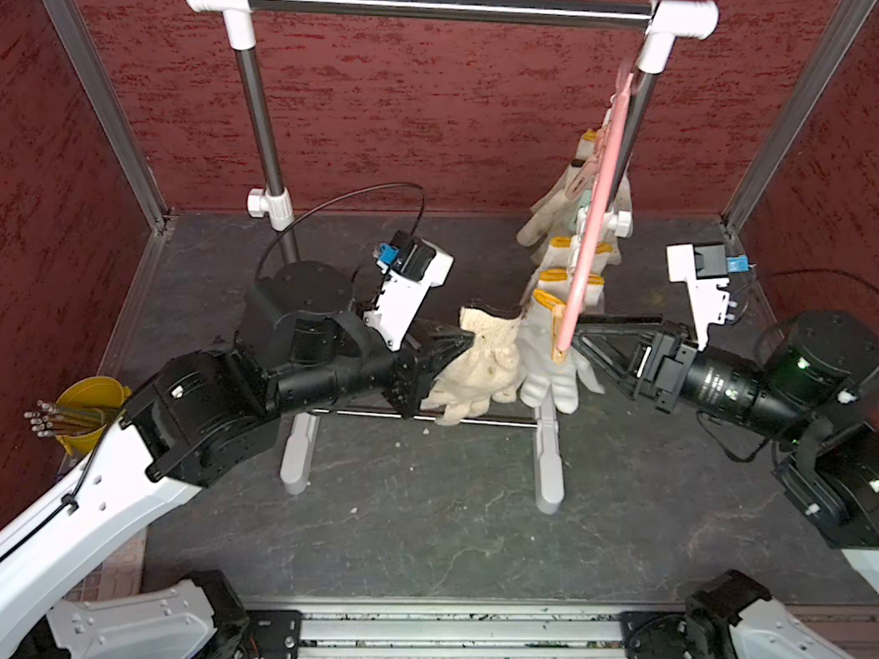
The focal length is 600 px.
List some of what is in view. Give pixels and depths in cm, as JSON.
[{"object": "aluminium front rail", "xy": [430, 645], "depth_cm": 76.6}, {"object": "pencils in cup", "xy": [47, 420], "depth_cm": 75.4}]
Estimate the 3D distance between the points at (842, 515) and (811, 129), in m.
0.824
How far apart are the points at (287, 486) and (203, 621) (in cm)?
25.5
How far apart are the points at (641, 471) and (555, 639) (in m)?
0.271
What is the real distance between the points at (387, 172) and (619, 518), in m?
0.719
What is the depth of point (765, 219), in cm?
117.3
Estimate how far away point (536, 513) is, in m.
0.859
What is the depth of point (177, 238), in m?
1.205
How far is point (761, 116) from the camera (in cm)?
108.1
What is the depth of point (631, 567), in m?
0.818
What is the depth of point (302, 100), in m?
1.055
